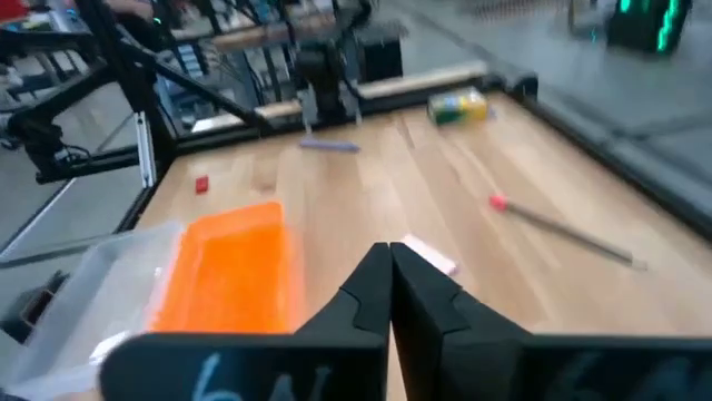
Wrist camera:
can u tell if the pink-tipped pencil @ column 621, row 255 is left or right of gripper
right
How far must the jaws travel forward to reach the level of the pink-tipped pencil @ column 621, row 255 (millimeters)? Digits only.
246
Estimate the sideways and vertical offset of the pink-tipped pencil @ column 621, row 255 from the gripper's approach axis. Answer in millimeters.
275 right, then 135 down
